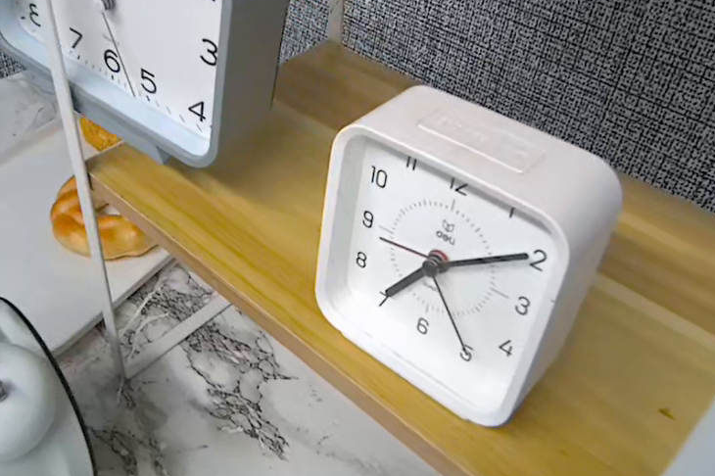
Prompt: How wide does the small white square clock at (x=471, y=213) measure?
A) 91 mm
B) 163 mm
Response: A

Prompt: Along the viewing direction, how far away is the small white square clock at (x=471, y=213)?
A) 402 mm
B) 1449 mm
C) 764 mm
D) 212 mm
Response: D

